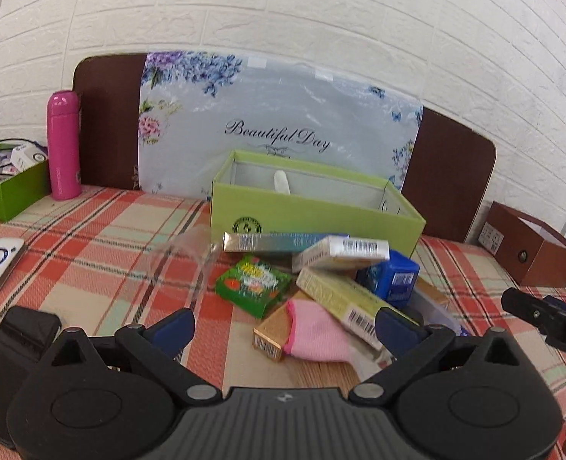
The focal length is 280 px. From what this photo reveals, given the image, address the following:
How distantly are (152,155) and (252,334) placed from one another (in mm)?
354

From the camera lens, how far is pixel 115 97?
1.275ft

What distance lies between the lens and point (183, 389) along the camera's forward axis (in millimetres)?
58

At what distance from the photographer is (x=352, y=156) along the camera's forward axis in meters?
0.454

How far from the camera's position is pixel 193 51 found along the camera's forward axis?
37.3 centimetres

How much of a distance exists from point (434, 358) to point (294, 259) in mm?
260

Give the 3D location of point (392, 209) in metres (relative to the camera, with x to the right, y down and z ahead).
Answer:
(0.177, -0.034, 0.435)

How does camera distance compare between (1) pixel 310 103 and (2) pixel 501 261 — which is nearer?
(1) pixel 310 103

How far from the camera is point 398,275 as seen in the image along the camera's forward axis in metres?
0.281

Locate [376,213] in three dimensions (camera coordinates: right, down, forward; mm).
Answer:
(112, -21, 327)

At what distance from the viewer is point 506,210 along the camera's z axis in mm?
464

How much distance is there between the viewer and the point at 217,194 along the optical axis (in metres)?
0.316

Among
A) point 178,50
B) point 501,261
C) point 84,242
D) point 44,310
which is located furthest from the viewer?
point 501,261

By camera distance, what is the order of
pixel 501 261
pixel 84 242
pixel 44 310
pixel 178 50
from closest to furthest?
1. pixel 44 310
2. pixel 84 242
3. pixel 178 50
4. pixel 501 261

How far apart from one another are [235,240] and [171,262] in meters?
0.080

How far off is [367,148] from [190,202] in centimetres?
30.7

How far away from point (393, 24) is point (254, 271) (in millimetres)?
458

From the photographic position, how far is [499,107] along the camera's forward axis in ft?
1.377

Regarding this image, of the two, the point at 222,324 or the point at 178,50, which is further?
the point at 178,50

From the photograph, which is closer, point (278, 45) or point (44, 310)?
point (44, 310)

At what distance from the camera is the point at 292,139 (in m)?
0.440

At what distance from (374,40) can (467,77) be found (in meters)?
0.202

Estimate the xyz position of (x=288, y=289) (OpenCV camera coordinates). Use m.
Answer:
(0.006, 0.065, 0.302)
